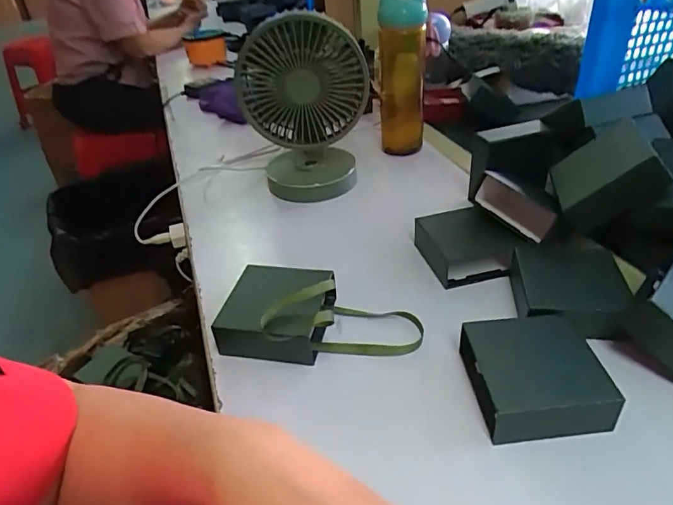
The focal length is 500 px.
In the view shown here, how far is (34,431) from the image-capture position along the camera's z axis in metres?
0.266

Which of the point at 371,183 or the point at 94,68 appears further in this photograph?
the point at 94,68

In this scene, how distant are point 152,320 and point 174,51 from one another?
0.649 metres

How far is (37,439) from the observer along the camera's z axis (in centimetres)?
26.4

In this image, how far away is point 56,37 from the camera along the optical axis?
1.231 metres

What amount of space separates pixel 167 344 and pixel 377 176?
52.0cm

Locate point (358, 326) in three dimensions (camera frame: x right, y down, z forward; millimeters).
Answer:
(22, 71, 474)

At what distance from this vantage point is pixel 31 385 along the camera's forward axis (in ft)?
0.938

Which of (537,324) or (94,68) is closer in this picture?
(537,324)

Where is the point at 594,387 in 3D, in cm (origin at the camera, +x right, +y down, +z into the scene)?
(18.6, 9.7, 35.3)

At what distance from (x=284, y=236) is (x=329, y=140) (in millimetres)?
149

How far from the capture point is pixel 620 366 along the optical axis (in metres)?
0.406

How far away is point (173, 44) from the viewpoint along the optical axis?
1176 mm

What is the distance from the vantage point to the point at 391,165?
0.755 metres

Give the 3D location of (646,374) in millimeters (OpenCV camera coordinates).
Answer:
(251, 99, 398)

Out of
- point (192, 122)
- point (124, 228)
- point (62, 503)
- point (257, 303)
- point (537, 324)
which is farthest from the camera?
point (124, 228)

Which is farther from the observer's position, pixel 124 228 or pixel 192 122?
pixel 124 228

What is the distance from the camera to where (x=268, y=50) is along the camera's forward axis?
1.839ft

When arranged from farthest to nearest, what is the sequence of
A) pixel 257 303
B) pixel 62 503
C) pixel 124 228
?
pixel 124 228
pixel 257 303
pixel 62 503

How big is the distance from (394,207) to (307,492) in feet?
1.679

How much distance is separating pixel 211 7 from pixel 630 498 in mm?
1512

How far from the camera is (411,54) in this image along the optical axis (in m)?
0.778

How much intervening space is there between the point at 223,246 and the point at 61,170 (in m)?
1.182
